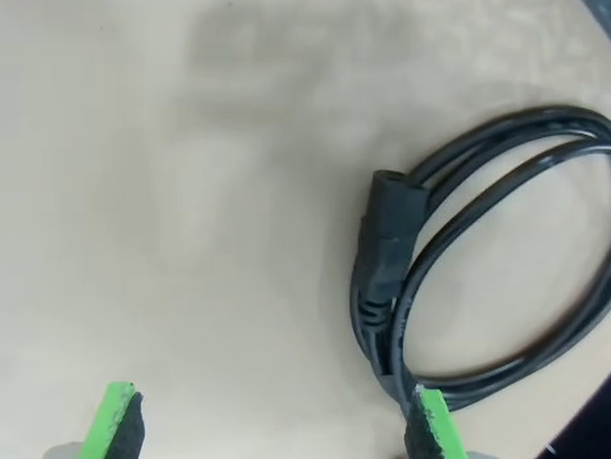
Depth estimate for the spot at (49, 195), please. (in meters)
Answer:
Approx. 0.160 meters
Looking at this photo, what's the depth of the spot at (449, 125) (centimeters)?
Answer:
Approx. 18.1 centimeters
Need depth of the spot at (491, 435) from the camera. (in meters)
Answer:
Approx. 0.244 meters
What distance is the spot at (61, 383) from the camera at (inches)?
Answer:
Approx. 7.2 inches
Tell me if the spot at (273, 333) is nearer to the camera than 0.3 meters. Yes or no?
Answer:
Yes
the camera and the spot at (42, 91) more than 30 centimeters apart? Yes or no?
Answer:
No
